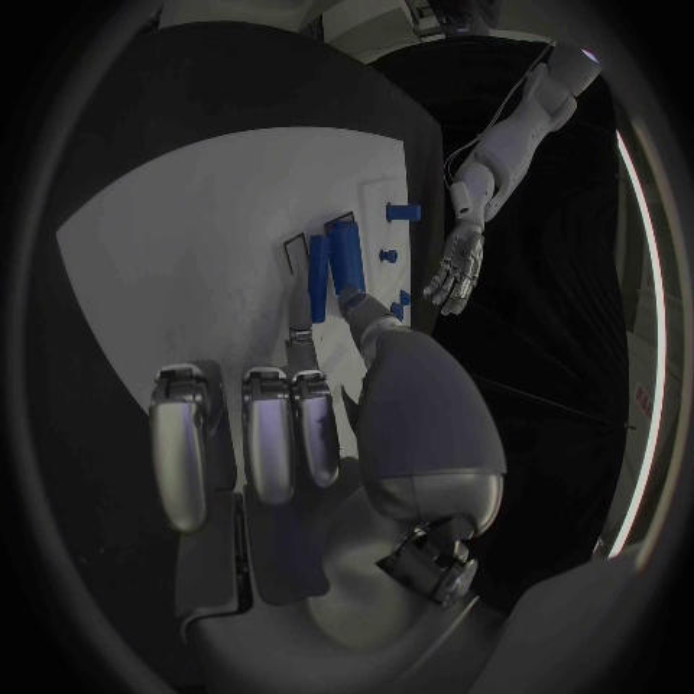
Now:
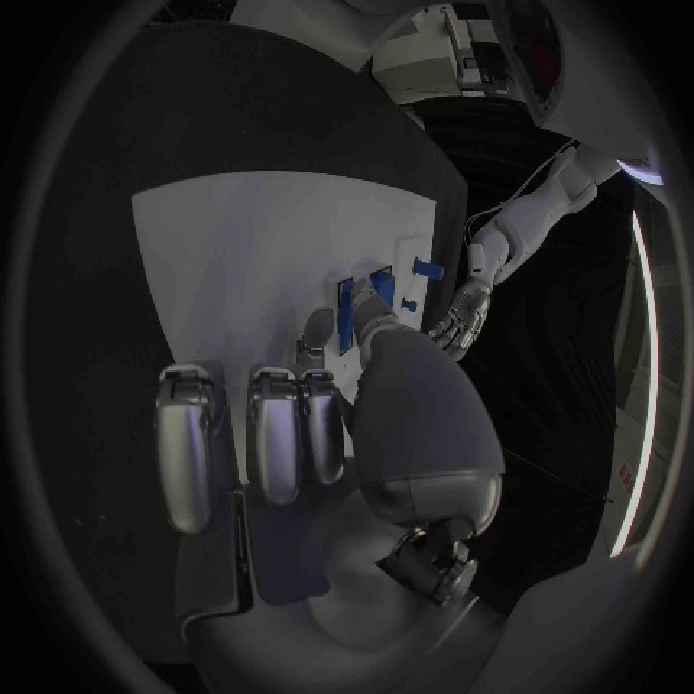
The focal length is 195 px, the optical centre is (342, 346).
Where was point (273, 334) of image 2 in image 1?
[220, 321]
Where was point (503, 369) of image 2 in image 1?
[507, 309]
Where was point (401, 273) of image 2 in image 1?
[371, 222]
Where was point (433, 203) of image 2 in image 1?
[399, 143]
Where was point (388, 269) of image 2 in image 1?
[348, 216]
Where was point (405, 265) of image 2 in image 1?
[375, 212]
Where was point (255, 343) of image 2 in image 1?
[200, 336]
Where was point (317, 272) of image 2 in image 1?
[260, 239]
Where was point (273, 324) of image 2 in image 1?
[218, 310]
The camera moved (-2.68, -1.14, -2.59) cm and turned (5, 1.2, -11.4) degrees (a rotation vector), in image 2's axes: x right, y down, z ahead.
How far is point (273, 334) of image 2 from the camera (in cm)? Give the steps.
In image 1: (220, 321)
Lens distortion: too large to triangulate
Estimated depth ≈ 13.3 cm
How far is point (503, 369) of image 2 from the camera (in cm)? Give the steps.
In image 1: (507, 309)
Lens distortion: too large to triangulate
Estimated depth ≈ 75.3 cm
